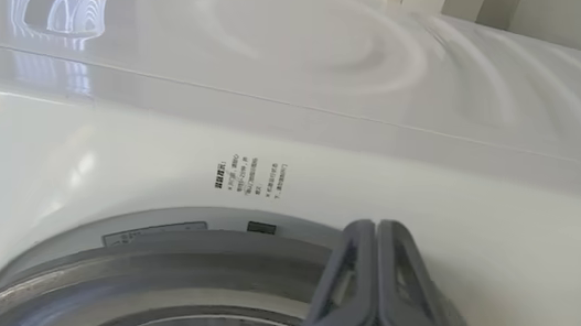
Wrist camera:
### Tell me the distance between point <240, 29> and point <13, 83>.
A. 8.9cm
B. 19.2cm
B

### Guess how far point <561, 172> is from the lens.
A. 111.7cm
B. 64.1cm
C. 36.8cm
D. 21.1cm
C

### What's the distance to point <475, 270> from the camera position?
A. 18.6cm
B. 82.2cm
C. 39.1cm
C

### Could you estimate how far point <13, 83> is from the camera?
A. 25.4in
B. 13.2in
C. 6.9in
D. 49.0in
B

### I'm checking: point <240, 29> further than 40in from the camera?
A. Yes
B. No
B

